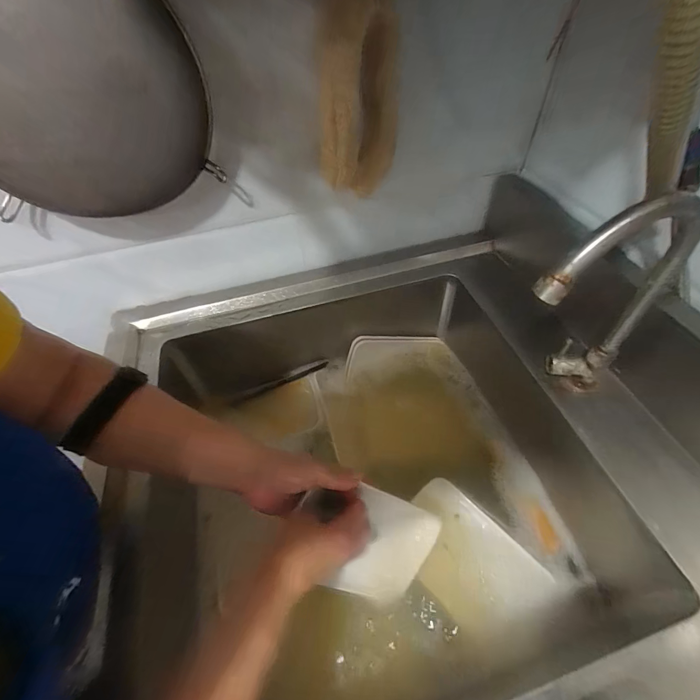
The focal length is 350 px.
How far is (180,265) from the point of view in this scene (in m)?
0.555

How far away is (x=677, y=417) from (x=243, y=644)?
2.128 feet

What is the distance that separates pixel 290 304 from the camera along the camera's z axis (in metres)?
0.591

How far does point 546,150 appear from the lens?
51.9 cm

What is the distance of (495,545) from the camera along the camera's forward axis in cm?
52.2

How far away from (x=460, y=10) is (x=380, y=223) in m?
0.284

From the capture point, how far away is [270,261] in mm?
603

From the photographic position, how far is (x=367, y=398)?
2.220 ft

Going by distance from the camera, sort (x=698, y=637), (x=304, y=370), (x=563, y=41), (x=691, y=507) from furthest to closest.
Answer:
(x=304, y=370) → (x=563, y=41) → (x=691, y=507) → (x=698, y=637)

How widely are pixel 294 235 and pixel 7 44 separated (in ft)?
1.144

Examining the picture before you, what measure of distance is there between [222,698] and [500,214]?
71.6 cm

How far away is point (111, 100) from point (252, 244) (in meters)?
0.248

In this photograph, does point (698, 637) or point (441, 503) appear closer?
point (698, 637)

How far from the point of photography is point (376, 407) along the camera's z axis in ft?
2.193

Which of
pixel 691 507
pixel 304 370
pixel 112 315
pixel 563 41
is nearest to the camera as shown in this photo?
pixel 691 507

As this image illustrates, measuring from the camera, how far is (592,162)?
47.1cm

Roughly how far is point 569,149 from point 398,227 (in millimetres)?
264

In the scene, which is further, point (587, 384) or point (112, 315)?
point (112, 315)

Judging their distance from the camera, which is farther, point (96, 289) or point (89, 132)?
point (96, 289)

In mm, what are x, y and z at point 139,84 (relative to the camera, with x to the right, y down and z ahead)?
(-202, -256, 338)

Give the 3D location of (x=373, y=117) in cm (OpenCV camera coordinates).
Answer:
(2.8, -28.0, 42.1)

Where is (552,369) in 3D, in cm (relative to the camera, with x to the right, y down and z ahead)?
(26.0, 2.4, 45.2)

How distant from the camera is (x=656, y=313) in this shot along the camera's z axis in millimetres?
411
